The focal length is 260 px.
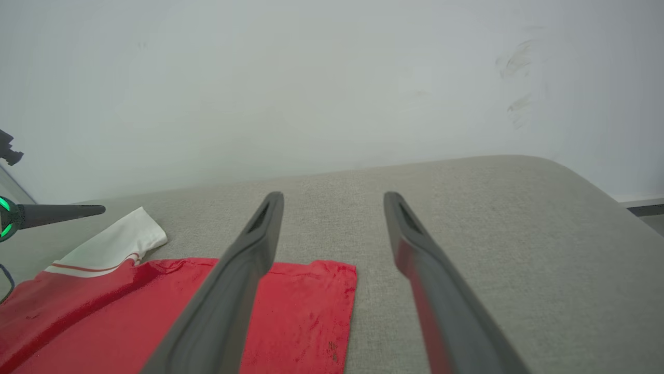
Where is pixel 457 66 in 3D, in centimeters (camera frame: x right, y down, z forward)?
(24.6, -23.0, 48.6)

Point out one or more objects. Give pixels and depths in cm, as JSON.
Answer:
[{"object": "pale wall", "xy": [311, 78], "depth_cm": 51.6}]

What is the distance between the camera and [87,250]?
1.126 feet

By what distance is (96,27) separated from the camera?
489 mm

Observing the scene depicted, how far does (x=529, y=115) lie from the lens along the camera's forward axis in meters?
0.524

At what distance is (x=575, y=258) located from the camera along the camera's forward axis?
23.1cm

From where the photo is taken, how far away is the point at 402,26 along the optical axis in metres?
0.457

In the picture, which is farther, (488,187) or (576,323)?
(488,187)

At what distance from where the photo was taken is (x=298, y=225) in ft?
1.059

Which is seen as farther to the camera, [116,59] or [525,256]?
[116,59]

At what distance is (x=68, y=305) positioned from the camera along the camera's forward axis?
0.257m

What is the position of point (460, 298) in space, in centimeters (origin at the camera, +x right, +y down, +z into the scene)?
(3.2, 2.8, 6.2)

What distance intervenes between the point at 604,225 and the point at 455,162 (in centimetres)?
19.3

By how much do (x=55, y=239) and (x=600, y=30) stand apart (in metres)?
1.027

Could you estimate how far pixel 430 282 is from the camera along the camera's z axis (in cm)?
6.7

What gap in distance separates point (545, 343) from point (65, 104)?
960 millimetres

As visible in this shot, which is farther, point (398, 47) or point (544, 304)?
point (398, 47)

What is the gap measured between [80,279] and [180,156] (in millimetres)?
399
